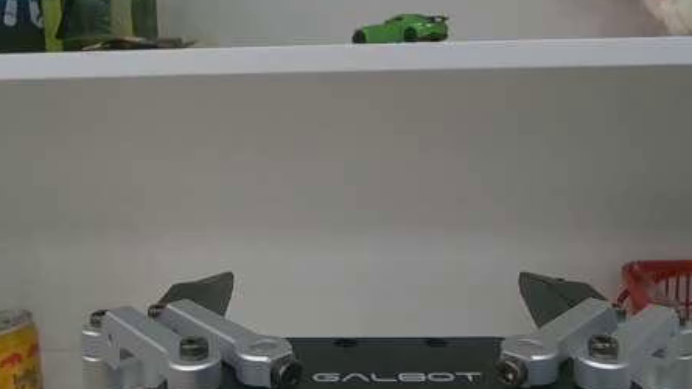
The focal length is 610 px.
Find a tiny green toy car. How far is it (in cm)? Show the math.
Pixel: (411, 27)
Edge pixels: (359, 28), (448, 28)
Size in the image = 448 − 359 = 89 px
Physical size ≈ 7.3 cm
Depth = focal length × physical size / size in the image = 610 × 7.3 / 89 = 50.0 cm
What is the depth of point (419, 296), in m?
0.68
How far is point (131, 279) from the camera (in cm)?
70.1
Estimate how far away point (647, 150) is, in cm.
63.8
